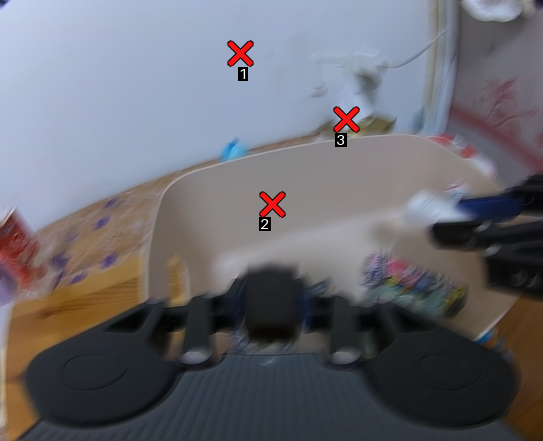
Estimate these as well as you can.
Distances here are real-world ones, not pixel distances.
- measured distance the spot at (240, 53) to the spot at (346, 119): 22.1 centimetres
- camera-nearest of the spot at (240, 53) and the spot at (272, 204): The spot at (272, 204)
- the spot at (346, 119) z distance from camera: 38.5 centimetres
